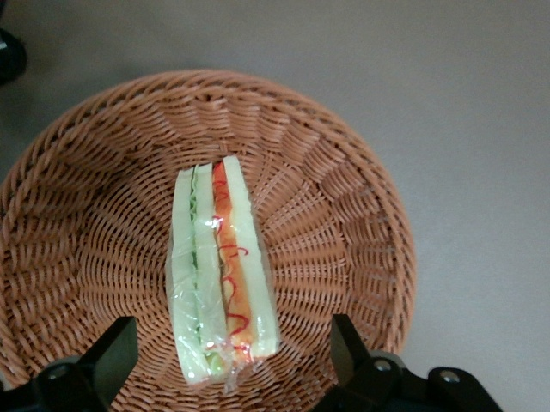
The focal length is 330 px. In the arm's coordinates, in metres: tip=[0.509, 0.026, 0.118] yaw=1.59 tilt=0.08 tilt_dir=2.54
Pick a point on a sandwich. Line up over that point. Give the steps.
Sandwich: pixel (222, 275)
Spot straight below the gripper: (253, 293)
Gap right in the picture: about -0.019 m
Gap up in the picture: about 0.010 m
Picture right, in the arm's axes = (cos(yaw), sin(yaw)) = (cos(1.59), sin(1.59)) = (-0.019, 1.000)
Picture up, in the arm's axes = (-sin(yaw), cos(yaw)) = (-1.000, -0.019)
Move = gap right * picture right + gap up * picture up = -0.019 * (-0.019, 1.000) + 0.010 * (-1.000, -0.019) = (-0.010, -0.019) m
New position = tip + move = (0.509, 0.026) + (-0.010, -0.019) = (0.499, 0.007) m
Distance to move = sqrt((-0.010)^2 + (-0.019)^2) = 0.021 m
Lined up before the move (within 0.02 m)? 0.021 >= 0.02, so no
